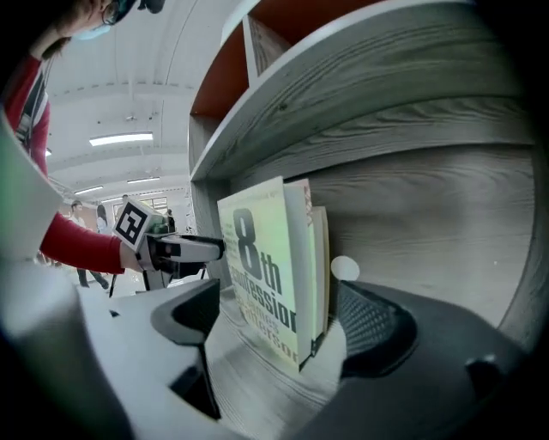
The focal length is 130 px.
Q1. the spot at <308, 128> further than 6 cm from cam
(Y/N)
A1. Y.

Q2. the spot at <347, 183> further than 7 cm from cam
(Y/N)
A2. Y.

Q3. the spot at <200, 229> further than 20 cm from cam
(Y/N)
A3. Y.

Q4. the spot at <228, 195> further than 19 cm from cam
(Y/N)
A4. Y.

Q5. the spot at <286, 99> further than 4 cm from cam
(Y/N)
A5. Y.

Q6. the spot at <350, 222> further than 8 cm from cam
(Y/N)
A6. Y.

